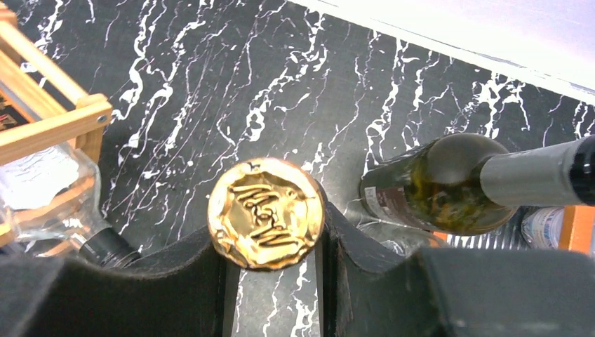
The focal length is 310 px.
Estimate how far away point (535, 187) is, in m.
0.14
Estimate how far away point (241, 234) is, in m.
0.09
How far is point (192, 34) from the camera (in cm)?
41.0
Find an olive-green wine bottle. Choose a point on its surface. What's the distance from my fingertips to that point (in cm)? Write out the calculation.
Where the fingertips would meet: at (281, 207), depth: about 14.9 cm
Olive-green wine bottle: at (453, 187), depth: about 19.0 cm
Ahead = object depth - fingertip depth = 19.0 - 14.9 = 4.1 cm
Right of the fingertips: about 10.5 cm
Down from the fingertips: about -0.7 cm
Total distance = sqrt(ahead^2 + right^2 + down^2) = sqrt(4.1^2 + 10.5^2 + (-0.7)^2) = 11.3 cm
